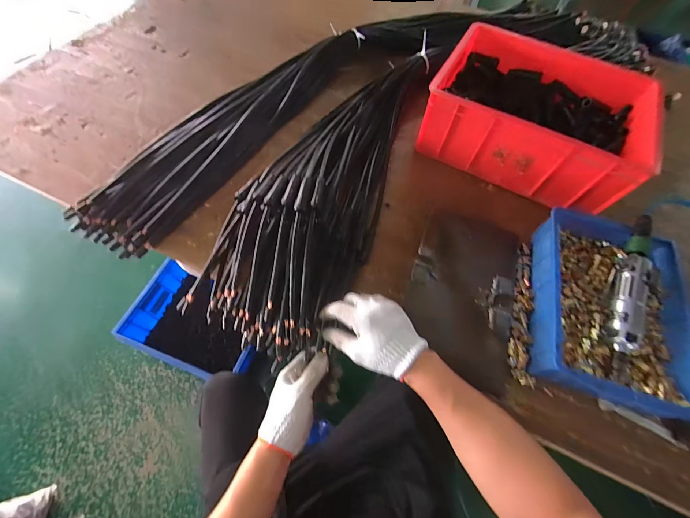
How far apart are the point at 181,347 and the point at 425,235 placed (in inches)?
38.22

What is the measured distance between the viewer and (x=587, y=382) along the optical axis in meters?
0.372

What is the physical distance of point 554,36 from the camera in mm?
1007

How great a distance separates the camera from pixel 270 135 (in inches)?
25.97

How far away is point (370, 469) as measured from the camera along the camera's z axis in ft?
1.762

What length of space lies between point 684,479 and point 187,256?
0.832 meters

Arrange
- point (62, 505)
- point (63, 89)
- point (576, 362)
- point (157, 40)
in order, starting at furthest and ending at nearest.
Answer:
point (62, 505) > point (157, 40) > point (63, 89) > point (576, 362)

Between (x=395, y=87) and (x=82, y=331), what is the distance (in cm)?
146.4

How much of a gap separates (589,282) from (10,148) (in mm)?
1166

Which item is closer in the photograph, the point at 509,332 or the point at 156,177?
the point at 509,332

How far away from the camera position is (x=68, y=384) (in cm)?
108.8

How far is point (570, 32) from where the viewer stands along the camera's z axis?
0.976 m

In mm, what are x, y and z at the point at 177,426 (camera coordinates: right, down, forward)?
(-602, 603, 1046)

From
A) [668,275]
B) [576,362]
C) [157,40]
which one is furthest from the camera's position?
[157,40]

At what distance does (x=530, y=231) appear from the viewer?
570 millimetres

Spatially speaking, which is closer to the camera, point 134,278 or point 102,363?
point 102,363

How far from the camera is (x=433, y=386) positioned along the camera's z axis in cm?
37.8

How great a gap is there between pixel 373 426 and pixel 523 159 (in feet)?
1.973

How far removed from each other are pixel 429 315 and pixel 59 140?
2.773ft

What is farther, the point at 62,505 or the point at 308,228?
the point at 62,505

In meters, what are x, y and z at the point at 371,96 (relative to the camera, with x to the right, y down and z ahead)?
(0.063, -0.380, 0.684)

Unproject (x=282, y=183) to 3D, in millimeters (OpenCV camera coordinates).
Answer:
(-107, -130, 502)

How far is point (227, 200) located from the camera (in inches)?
22.79
